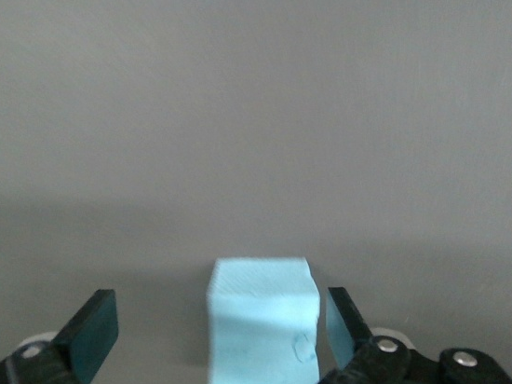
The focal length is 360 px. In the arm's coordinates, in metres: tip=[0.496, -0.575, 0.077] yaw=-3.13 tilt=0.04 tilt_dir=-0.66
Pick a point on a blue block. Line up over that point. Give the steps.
Blue block: at (256, 325)
Spot straight below the gripper: (231, 274)
Error right in the image ≈ 0.015 m
Error up in the image ≈ -0.022 m
Image right, in the arm's axes = (cos(yaw), sin(yaw)) = (cos(-3.13), sin(-3.13)) = (-1.000, -0.012)
Image up, in the arm's axes = (-sin(yaw), cos(yaw)) = (0.012, -1.000)
Move = error right × image right + error up × image up = 0.015 × (-1.000, -0.012) + (-0.022) × (0.012, -1.000) = (-0.015, 0.022) m
Goal = tip + move = (0.496, -0.575) + (-0.015, 0.022) = (0.481, -0.553) m
Length of the move = √((-0.015)² + 0.022²) = 0.027 m
Lined up before the move (within 0.02 m)? 0.027 ≥ 0.02, so no
